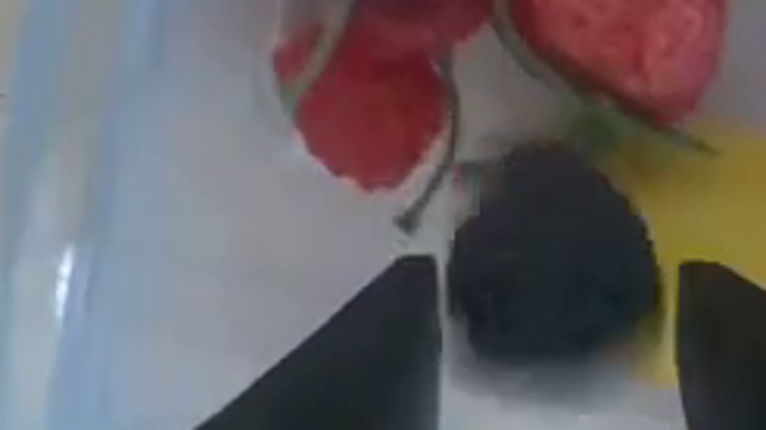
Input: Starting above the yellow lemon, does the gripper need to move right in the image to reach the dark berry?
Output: no
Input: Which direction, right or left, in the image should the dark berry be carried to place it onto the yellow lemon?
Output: right
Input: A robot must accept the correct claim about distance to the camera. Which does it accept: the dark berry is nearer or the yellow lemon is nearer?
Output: the dark berry is nearer
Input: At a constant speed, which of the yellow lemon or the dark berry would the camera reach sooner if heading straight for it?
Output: the dark berry
